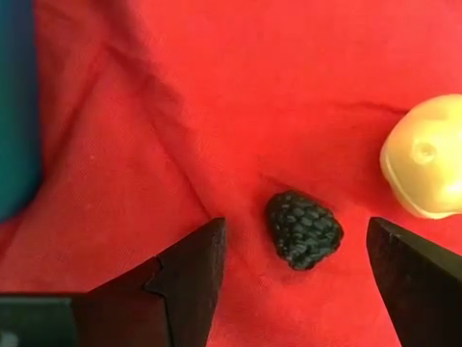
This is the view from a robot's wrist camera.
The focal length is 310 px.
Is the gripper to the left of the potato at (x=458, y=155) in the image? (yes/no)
Yes
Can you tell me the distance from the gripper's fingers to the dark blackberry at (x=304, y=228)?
Approximately 7 mm
